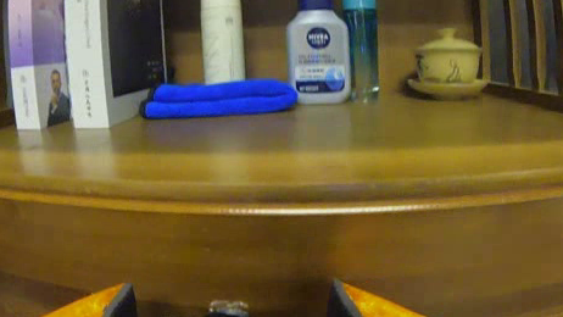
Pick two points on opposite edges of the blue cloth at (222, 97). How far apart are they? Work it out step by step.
Real size ~ 13.2 cm
Opposite edges: (146, 102), (297, 94)
Size in the image = sqrt((297 - 146)**2 + (102 - 94)**2) = 151 px
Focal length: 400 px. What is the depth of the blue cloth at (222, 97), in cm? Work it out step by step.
Distance from the camera = focal length * real size / size in the image = 400 * 13.2 / 151 = 35.0 cm
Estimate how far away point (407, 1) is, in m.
0.448
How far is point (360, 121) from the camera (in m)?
0.289
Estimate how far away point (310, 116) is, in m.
0.317
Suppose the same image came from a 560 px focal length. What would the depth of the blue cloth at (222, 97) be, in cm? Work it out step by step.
Distance from the camera = focal length * real size / size in the image = 560 * 13.2 / 151 = 49.0 cm
